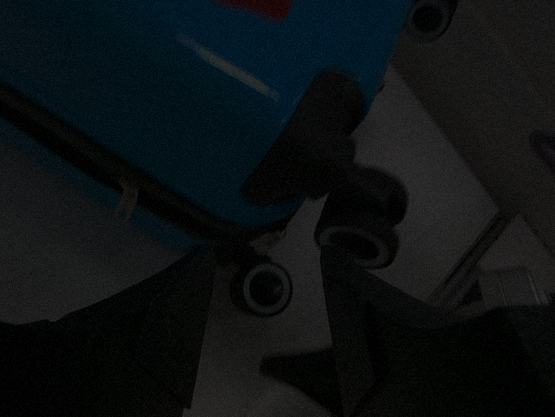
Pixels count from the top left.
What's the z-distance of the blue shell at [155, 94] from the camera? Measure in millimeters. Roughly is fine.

173 millimeters

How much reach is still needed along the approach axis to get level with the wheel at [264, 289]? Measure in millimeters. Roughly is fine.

64 millimeters

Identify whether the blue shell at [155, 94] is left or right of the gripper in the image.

left

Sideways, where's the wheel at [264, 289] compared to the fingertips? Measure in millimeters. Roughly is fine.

left by 8 millimeters

